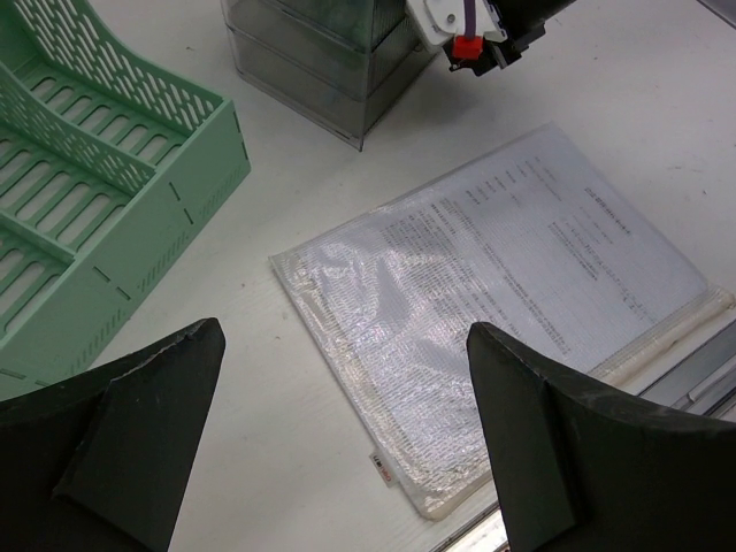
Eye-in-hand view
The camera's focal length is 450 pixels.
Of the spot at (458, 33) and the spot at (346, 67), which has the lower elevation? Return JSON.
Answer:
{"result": "spot at (346, 67)"}
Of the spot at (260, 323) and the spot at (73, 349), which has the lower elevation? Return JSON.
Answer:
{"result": "spot at (260, 323)"}
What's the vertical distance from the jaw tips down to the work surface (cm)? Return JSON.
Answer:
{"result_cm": 21.0}
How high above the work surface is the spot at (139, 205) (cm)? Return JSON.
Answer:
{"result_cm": 8.4}
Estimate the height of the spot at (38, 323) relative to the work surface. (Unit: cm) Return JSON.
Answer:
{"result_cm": 8.1}
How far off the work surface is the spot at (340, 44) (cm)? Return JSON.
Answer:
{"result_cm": 11.0}
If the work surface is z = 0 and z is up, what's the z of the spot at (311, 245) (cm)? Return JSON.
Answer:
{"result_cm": 0.0}
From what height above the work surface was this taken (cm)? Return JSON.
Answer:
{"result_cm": 35.4}
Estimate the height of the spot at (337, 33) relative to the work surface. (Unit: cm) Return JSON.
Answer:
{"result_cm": 11.9}
